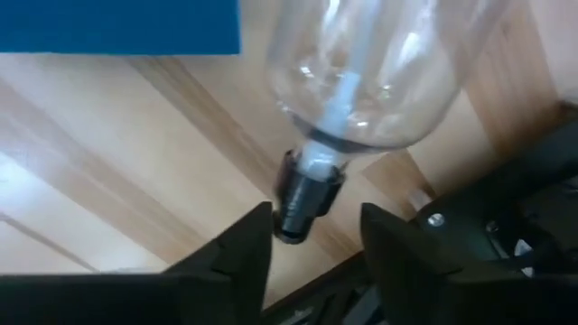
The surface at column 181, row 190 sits 19.0 centimeters from the camera.
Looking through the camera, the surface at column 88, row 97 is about 15.8 centimeters away.
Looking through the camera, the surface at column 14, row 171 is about 17.9 centimeters away.
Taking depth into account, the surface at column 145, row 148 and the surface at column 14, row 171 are 8.4 centimeters apart.
